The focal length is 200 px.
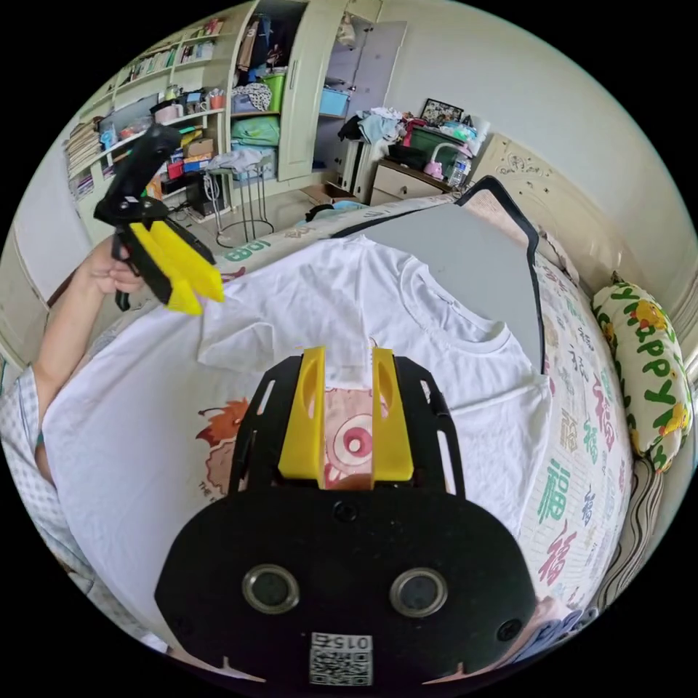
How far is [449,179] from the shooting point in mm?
1299

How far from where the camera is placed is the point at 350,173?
166.4 centimetres

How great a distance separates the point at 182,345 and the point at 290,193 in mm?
2709

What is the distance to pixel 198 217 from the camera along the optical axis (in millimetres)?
1510

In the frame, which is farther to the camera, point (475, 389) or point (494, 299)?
point (494, 299)

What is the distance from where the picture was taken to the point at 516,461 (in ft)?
0.728

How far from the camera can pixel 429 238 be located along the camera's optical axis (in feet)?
1.791

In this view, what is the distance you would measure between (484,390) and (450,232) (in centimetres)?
63.8

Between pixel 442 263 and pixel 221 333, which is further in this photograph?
pixel 442 263

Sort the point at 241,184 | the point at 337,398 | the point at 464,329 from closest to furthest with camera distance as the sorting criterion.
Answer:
the point at 337,398, the point at 464,329, the point at 241,184

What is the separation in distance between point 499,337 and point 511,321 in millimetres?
114

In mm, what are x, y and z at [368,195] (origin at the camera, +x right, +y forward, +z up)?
(227, 1718, 1586)

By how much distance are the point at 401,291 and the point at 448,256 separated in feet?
0.935

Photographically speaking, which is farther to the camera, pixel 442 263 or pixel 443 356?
pixel 442 263

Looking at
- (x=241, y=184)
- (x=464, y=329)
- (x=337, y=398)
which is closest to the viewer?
(x=337, y=398)

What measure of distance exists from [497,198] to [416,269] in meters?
1.319

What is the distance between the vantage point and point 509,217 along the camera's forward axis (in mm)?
955

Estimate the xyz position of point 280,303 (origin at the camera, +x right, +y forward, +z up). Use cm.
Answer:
(-10.2, 30.0, 7.4)

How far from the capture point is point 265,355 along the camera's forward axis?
253 mm

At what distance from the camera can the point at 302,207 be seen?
1.847 m

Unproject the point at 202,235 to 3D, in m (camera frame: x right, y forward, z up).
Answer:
(-1.314, 1.403, 1.055)

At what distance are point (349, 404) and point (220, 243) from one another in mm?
1830

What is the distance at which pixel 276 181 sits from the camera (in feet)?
6.085
